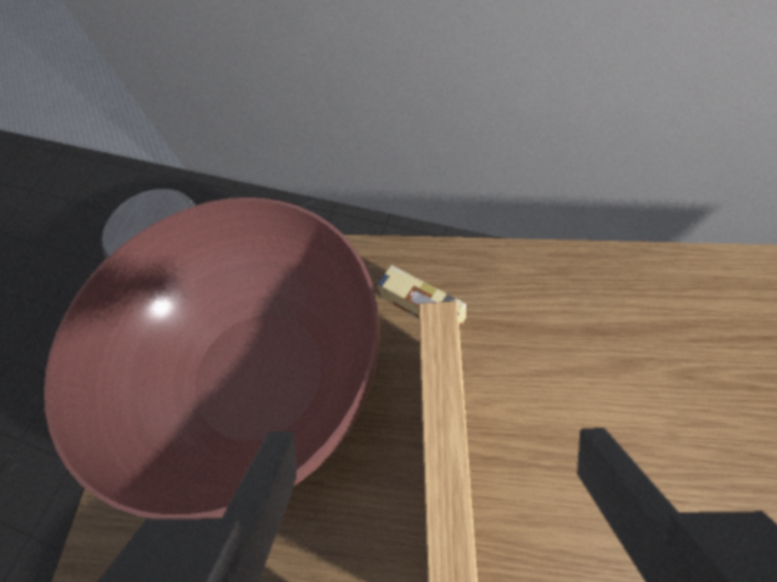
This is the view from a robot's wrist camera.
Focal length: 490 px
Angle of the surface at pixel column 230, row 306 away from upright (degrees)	55 degrees
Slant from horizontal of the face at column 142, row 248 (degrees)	84 degrees
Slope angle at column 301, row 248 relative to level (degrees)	60 degrees
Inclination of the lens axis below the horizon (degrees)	62 degrees
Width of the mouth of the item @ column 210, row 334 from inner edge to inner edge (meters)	0.207 meters
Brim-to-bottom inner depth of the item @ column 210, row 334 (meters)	0.080 meters
